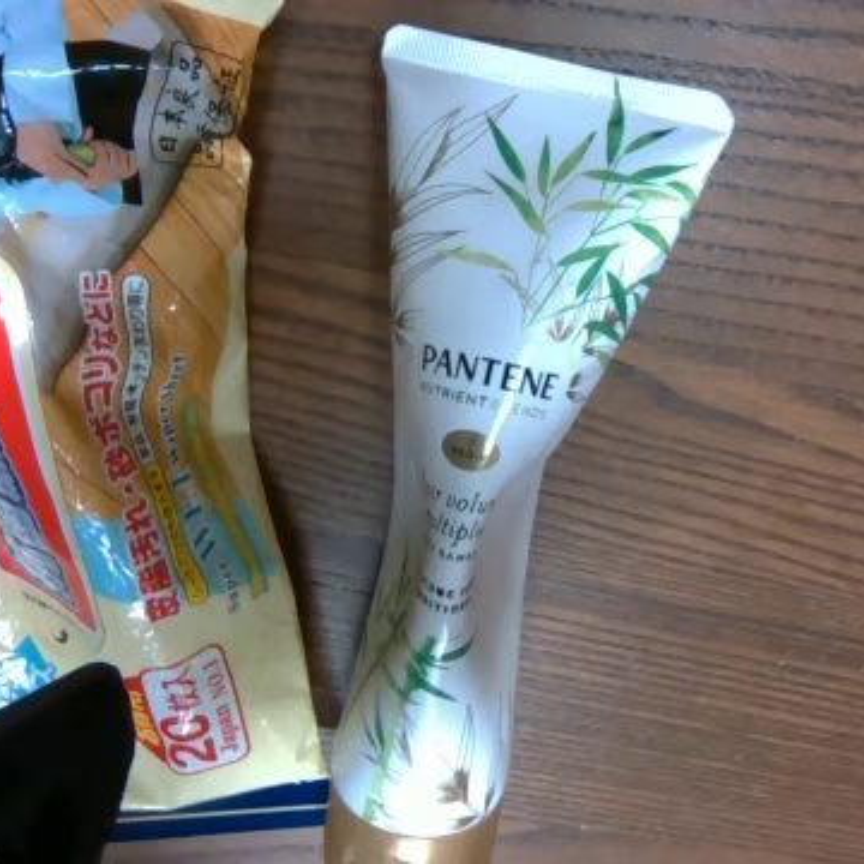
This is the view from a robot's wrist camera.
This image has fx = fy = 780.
- how to center the jaws on the packet at 3,164? left or right, up or down, how much
Give it in cm.
- Left: 9.4 centimetres, then up: 5.5 centimetres
- Are my finger tips less than 7.1 centimetres off from the tube?
- No
- Moving forward 5.9 centimetres along where it's aimed, does the hand stay short of the packet at 3,164?
- Yes
